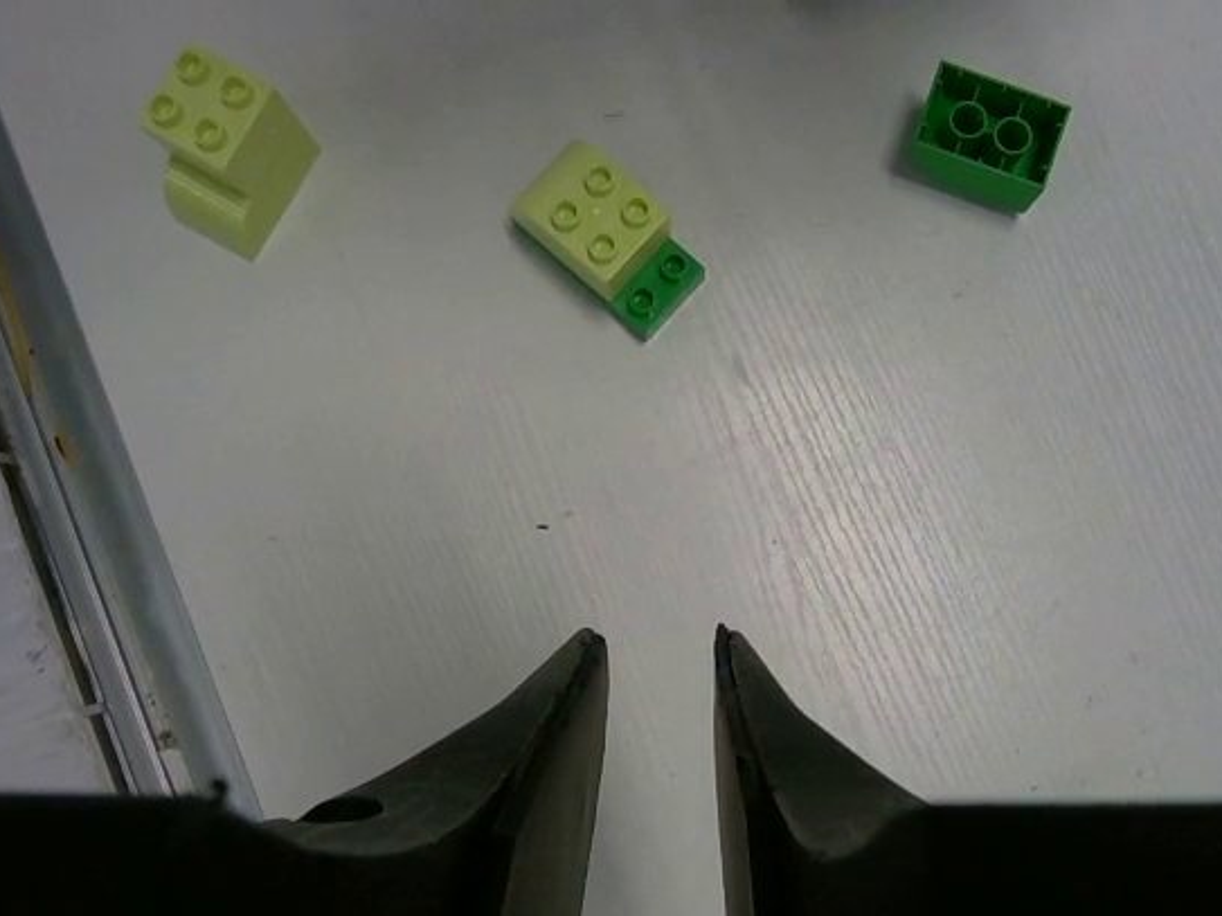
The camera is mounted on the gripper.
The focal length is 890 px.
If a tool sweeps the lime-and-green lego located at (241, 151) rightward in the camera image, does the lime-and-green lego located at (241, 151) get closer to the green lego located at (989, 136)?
yes

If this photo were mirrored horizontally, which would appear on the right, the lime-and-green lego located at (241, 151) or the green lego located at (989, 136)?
the lime-and-green lego

